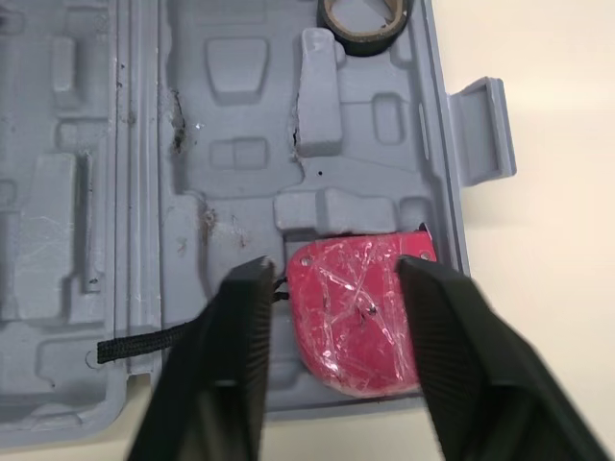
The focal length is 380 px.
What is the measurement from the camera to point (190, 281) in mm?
143

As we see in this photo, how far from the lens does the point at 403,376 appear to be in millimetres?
128

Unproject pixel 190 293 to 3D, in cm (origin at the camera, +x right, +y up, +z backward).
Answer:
(-4.4, -2.3, -14.2)

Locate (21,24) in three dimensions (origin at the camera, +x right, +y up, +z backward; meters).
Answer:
(-0.123, 0.091, -0.160)

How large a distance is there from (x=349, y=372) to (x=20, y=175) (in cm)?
14.8

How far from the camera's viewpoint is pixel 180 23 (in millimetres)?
166

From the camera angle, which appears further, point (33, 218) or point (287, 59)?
point (287, 59)

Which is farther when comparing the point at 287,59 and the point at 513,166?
the point at 287,59

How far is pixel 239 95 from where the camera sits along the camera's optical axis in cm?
16.2

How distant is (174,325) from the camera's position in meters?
0.137

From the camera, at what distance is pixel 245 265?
0.290ft

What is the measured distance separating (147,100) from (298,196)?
0.236 feet

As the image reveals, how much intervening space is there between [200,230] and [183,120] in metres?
0.048

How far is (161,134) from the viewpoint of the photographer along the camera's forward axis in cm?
14.9

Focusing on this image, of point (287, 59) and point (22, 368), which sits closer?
point (22, 368)

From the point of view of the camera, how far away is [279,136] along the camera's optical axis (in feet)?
0.526

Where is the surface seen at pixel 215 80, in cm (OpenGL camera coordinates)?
(-4.0, 6.7, -16.2)

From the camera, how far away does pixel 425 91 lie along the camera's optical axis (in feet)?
0.532

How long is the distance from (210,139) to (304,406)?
11.2 centimetres

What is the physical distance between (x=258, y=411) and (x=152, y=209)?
0.098 meters

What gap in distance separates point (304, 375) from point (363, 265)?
1.92 inches
